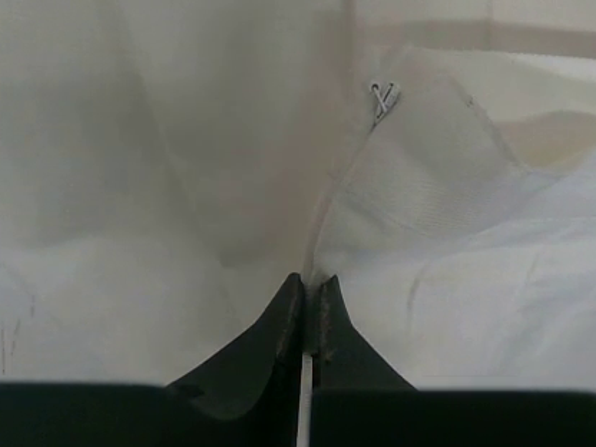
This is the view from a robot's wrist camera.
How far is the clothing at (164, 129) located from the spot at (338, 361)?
About 4 in, straight-line.
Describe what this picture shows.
Two dark gripper fingers reach in from the bottom toward pale, wrinkled fabric with a zip on it.
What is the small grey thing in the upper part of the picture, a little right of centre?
It looks like a zipper pull.
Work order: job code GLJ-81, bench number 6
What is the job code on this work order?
The job code is GLJ-81.
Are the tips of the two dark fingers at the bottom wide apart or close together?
Close together
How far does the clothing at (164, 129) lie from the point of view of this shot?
Estimated at 6 in.
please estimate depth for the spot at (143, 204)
It's 6 in away.
